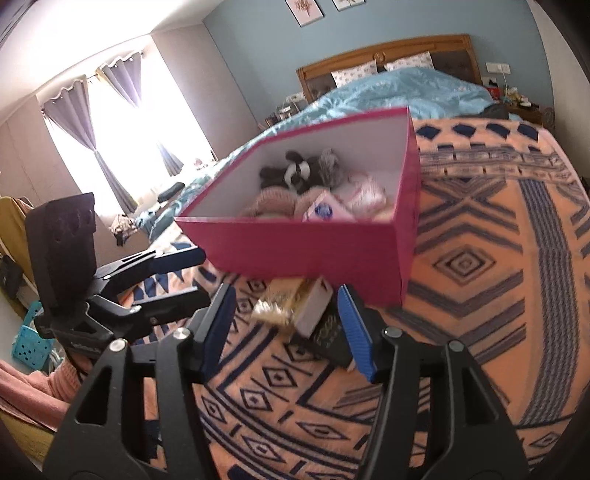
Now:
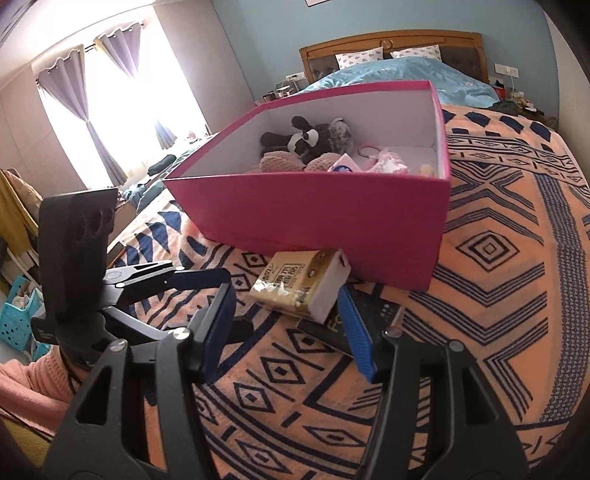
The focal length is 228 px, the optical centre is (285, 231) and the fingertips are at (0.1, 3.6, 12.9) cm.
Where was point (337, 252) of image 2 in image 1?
[318, 279]
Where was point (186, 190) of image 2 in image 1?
[195, 229]
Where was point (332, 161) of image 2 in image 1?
[315, 198]
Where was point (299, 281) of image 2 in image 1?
[288, 304]
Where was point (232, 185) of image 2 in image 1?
[233, 228]
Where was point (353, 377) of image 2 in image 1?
[337, 381]
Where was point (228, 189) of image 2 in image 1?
[230, 231]
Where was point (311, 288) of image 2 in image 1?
[297, 310]
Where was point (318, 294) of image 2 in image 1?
[302, 314]
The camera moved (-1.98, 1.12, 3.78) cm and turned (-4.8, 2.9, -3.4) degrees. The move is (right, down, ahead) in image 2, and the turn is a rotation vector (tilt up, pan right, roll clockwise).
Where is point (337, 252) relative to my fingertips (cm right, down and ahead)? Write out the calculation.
Same point in image 1: (318, 279)
Lens distortion: small
Without the rotation = (318, 279) rotated by (4.8, -2.9, 3.4) degrees = (304, 261)
Disparity in x = 304 - 337 = -33 px
Pixels from centre = 304 - 285 = 19 px
Depth = (focal length * move right - pixels from centre * move ahead) / disparity = (228 * (-1.98) - 19 * 3.78) / (-33) = (-451.44 - 71.82) / (-33) = -523.26 / (-33) = 15.9 cm
Right of the camera = (x - centre x) * depth / focal length = (337 - 285) * 15.9 / 228 = 3.6 cm
Down from the camera = (y - centre y) * depth / focal length = (252 - 231) * 15.9 / 228 = 1.5 cm
Offset = (right, down, depth) - fingertips = (3.6, 1.5, 15.9) - (0.1, 3.6, 12.9) = (3.5, -2.1, 3.0) cm
Between the fingers? no
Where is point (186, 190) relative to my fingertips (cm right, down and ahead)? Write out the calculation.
Same point in image 1: (195, 229)
Lens distortion: too large to triangulate
Estimated depth ~ 22.5 cm
Right of the camera ~ -10.7 cm
Down from the camera ~ -4.5 cm
Offset = (right, down, depth) - fingertips = (-10.7, -4.5, 22.5) - (0.1, 3.6, 12.9) = (-10.8, -8.1, 9.6) cm
Between the fingers? no
